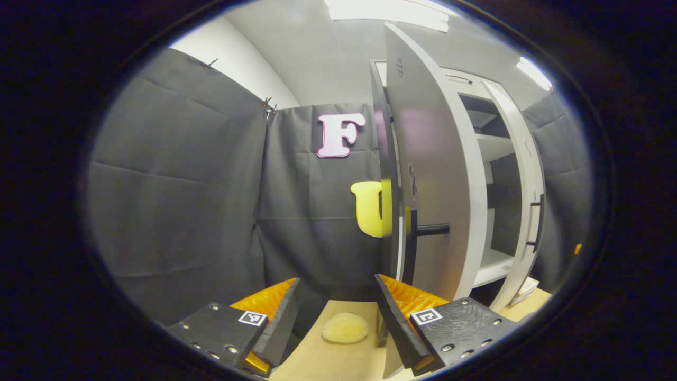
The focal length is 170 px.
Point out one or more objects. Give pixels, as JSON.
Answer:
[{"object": "cabinet", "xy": [490, 159]}, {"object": "coaster", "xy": [345, 327]}, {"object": "wooden bench", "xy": [338, 362]}]

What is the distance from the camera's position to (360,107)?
104.8 centimetres

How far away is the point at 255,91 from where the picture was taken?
1568mm

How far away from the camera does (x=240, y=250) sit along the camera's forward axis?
27.60 inches

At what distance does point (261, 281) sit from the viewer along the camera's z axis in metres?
0.776

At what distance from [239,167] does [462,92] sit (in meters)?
1.027

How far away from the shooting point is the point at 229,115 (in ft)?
2.266

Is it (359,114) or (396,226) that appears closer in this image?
(396,226)

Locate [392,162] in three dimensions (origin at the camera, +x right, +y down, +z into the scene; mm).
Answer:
(115, -73, 338)

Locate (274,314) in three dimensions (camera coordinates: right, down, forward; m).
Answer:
(-0.042, 0.090, 0.077)

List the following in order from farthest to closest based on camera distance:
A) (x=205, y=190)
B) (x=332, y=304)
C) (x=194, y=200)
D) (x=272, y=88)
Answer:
(x=272, y=88) > (x=332, y=304) > (x=205, y=190) > (x=194, y=200)

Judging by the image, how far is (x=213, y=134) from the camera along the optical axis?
605 mm

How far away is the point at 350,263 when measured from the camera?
821 millimetres

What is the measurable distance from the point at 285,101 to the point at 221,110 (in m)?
2.117

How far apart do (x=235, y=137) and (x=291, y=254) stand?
0.788 meters

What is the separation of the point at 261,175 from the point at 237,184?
19.7 centimetres

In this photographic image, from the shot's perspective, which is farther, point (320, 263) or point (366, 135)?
point (366, 135)

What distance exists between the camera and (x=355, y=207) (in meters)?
0.869
